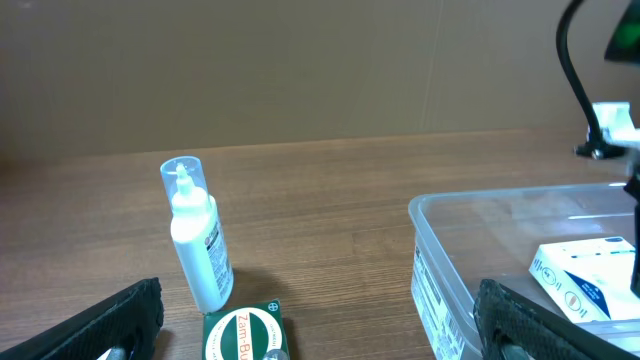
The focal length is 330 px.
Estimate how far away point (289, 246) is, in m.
0.368
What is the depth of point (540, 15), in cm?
54.4
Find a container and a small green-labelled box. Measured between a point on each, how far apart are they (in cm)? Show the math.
Container: at (483, 229), depth ~ 29.1 cm
Small green-labelled box: at (243, 333), depth ~ 24.3 cm
Gap in the image plane ~ 21.6 cm
Depth gap = 29.1 - 24.3 = 4.8 cm
Distance = sqrt(gap in the image plane**2 + depth gap**2) = sqrt(21.6**2 + 4.8**2) = 22.1 cm
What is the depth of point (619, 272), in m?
0.263
